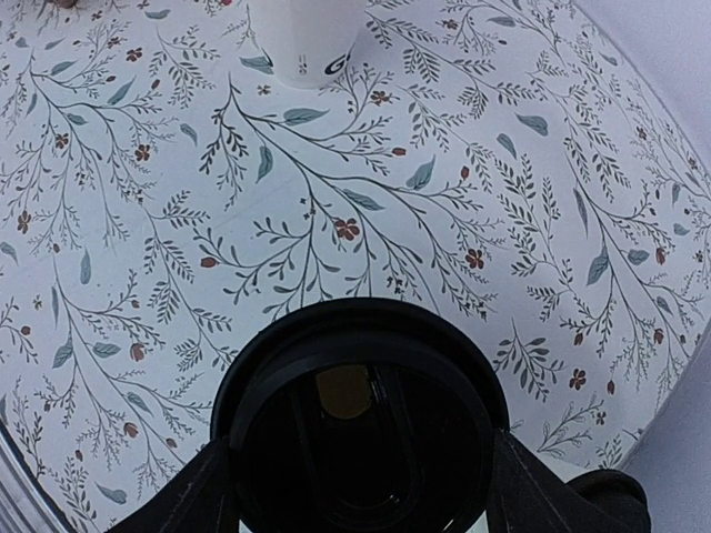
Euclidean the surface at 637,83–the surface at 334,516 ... 468 millimetres
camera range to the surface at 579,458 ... 238 millimetres
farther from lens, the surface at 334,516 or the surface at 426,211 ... the surface at 426,211
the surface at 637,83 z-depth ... 306 millimetres
